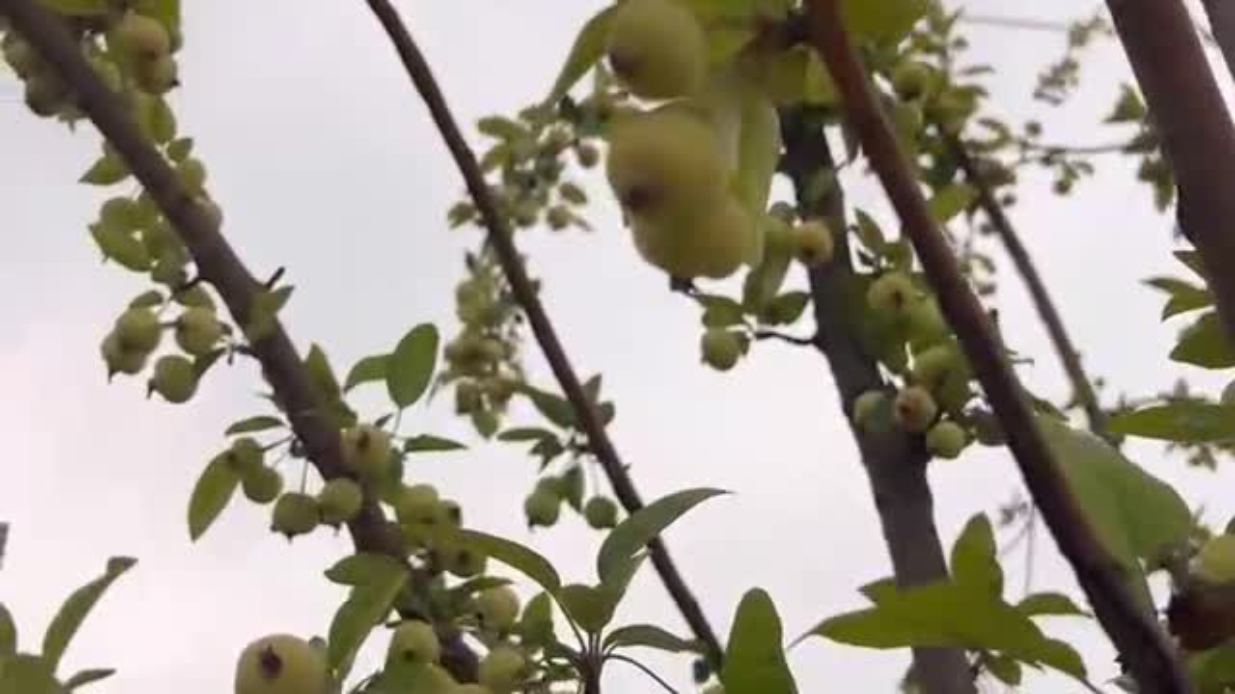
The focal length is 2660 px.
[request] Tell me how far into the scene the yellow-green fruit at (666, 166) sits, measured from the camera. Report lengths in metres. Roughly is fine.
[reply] That's 0.61 metres.
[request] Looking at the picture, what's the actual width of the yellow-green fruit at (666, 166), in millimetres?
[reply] I'd say 27 millimetres.
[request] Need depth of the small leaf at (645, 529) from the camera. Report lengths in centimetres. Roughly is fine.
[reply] Roughly 89 centimetres.
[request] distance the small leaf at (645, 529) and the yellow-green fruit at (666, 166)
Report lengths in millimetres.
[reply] Roughly 298 millimetres in a straight line.
